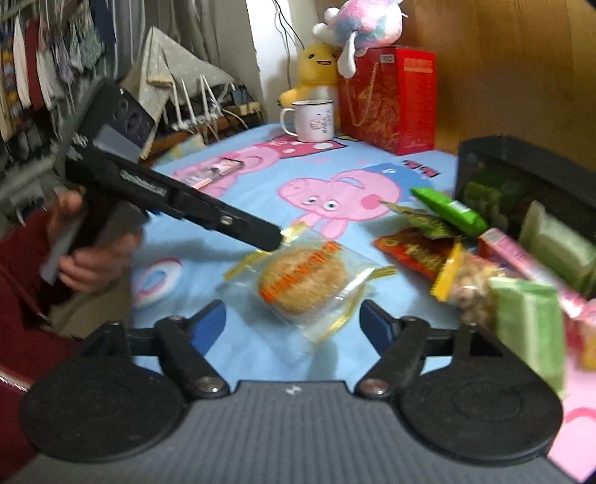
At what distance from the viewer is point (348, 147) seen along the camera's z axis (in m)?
0.505

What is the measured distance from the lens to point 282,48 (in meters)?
0.749

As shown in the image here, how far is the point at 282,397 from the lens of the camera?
52mm

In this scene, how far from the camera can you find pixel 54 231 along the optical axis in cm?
15.7

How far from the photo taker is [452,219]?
211mm

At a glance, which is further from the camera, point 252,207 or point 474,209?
point 252,207

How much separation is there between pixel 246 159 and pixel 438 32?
464mm

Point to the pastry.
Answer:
(301,279)

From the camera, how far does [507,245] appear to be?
18.5 cm

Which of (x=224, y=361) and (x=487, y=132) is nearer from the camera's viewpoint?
(x=224, y=361)

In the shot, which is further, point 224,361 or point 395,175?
point 395,175

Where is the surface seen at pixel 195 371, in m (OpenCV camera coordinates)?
(-0.025, 0.033, 0.063)

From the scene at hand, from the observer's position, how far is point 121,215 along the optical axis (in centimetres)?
18.2

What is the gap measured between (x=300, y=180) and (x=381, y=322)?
1.053 feet

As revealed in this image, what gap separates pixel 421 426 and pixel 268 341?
16.0 centimetres

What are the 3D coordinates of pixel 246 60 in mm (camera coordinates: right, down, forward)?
(-151, -608, 786)

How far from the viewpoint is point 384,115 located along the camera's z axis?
1.477 ft

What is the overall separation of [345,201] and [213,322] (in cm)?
25.3
